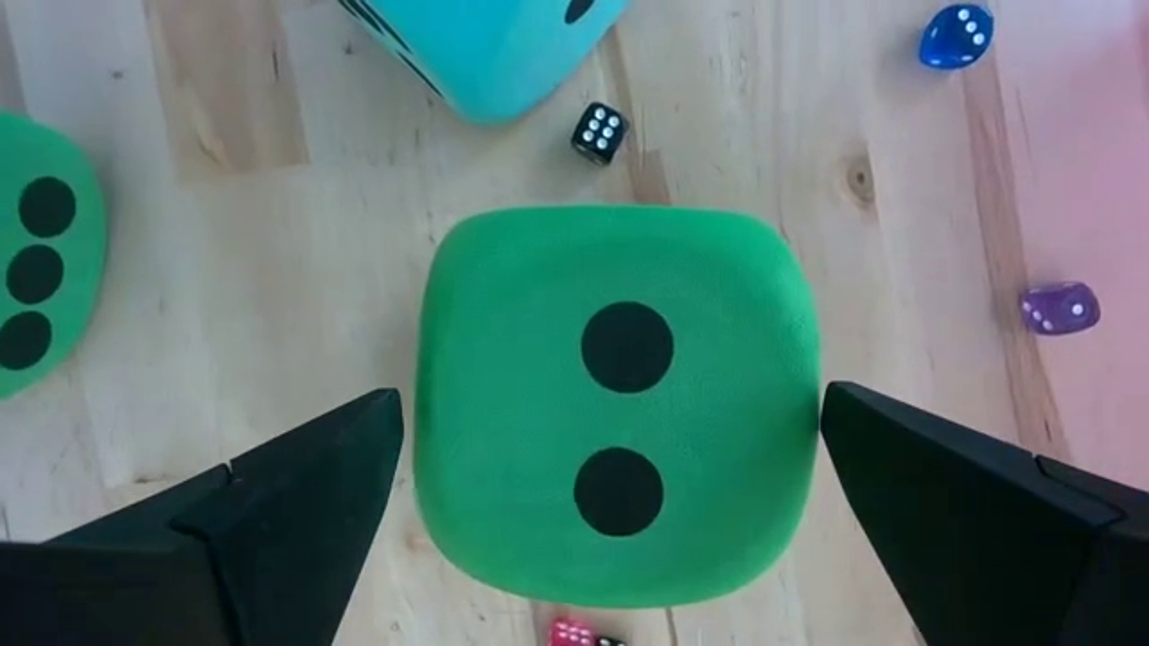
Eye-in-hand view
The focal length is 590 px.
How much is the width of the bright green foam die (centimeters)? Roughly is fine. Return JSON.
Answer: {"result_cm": 7}
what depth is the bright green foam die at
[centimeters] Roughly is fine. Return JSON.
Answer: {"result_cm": 11}
